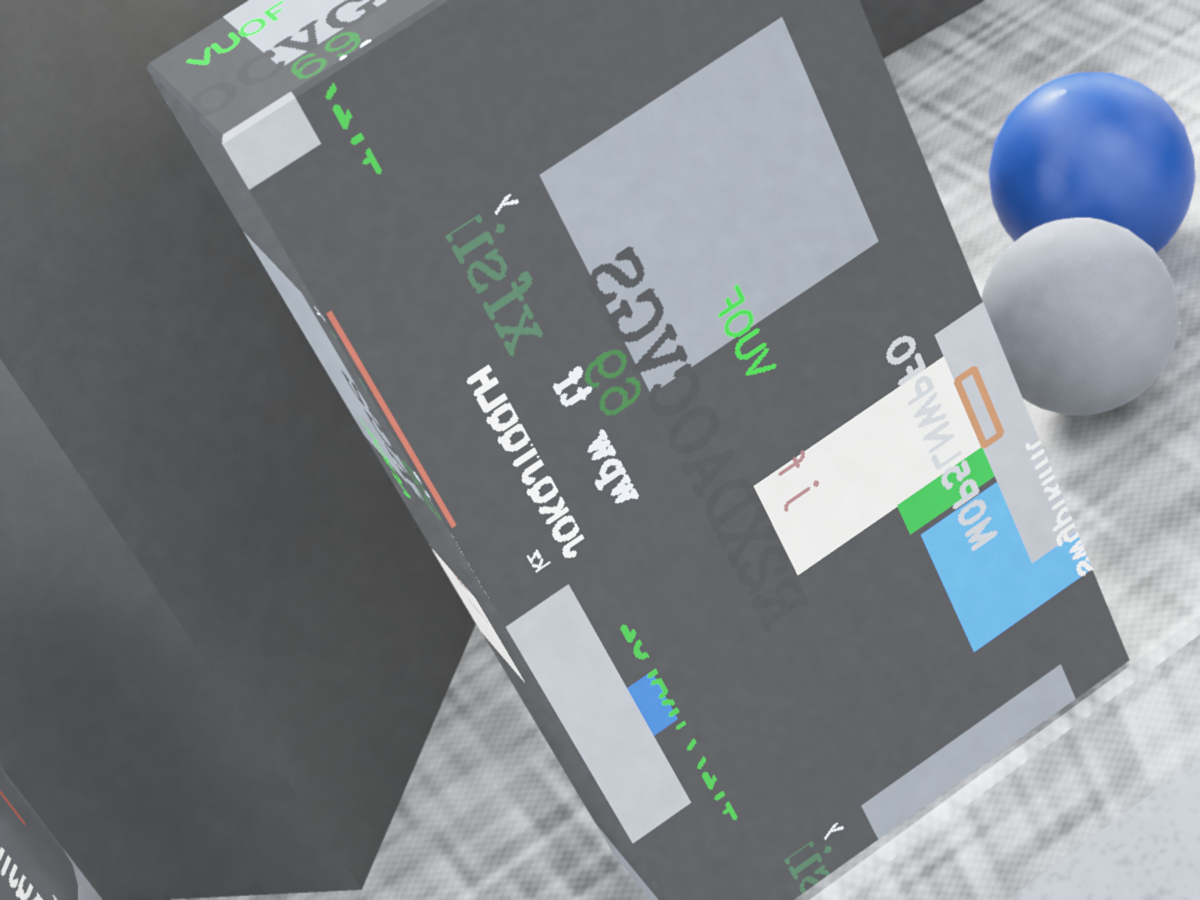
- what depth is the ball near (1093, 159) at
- ~56.6 centimeters.
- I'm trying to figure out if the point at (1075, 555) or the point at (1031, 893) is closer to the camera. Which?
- The point at (1075, 555).
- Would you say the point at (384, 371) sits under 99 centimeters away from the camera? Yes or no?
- Yes.
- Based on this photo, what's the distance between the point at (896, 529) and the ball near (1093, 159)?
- ~13.4 centimeters.
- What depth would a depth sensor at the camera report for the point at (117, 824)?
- ~55.0 centimeters.
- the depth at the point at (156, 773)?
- ~53.4 centimeters.
